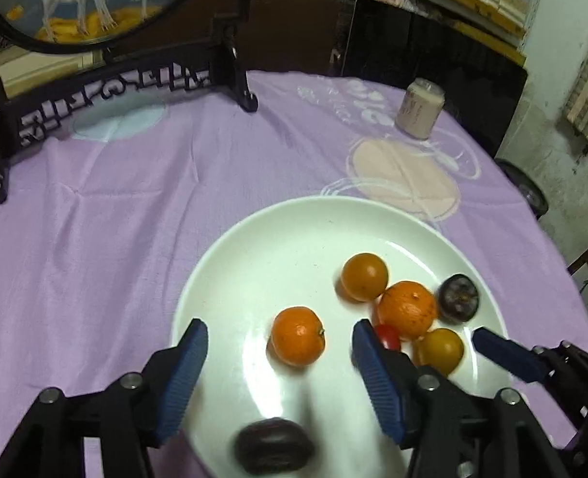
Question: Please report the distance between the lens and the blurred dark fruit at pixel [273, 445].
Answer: The depth is 118 mm.

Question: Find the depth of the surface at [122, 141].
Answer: The depth is 318 mm.

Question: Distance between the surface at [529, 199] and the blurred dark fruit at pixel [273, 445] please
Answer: Roughly 1439 mm.

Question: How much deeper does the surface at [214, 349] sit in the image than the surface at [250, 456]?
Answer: Close to 57 mm.

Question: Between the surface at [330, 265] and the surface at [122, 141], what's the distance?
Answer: That's roughly 296 mm.

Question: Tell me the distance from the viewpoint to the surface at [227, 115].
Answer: Its depth is about 386 mm.

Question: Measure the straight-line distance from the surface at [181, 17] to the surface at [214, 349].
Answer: 1030 mm

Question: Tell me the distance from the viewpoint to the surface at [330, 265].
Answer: Around 240 mm.

